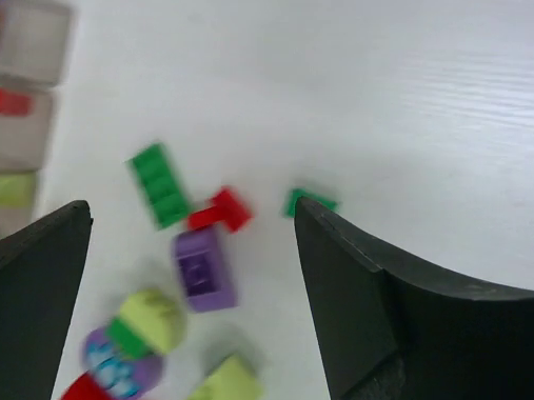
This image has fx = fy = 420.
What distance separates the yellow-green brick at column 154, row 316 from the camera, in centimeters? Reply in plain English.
The yellow-green brick at column 154, row 316 has a depth from the camera of 30 centimetres.
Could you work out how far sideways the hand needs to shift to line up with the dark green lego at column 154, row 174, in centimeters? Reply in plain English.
The arm's lateral step to align the jaws with the dark green lego at column 154, row 174 is 4 centimetres to the left.
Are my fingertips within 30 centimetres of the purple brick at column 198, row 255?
yes
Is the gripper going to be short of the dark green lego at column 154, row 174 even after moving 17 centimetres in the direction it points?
no
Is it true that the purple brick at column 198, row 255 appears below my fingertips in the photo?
Yes.
